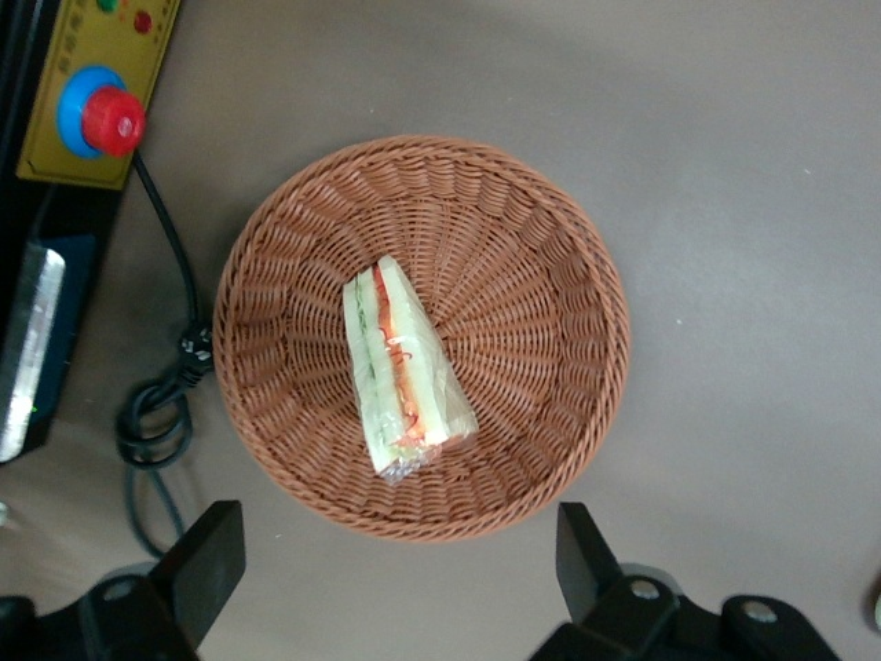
estimated width of the round woven wicker basket: 29 centimetres.
the round woven wicker basket camera range: 39 centimetres.
